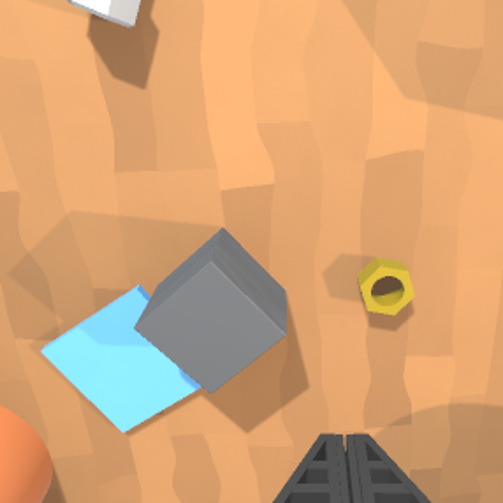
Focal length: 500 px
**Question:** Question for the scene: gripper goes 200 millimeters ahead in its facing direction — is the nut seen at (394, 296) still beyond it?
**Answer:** no

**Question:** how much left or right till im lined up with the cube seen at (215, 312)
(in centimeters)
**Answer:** 3.9 centimeters left

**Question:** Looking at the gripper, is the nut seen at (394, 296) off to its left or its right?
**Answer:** right

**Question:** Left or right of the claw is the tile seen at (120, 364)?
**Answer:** left

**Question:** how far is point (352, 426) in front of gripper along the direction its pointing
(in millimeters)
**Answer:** around 89 millimeters

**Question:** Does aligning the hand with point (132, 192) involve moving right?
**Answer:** no

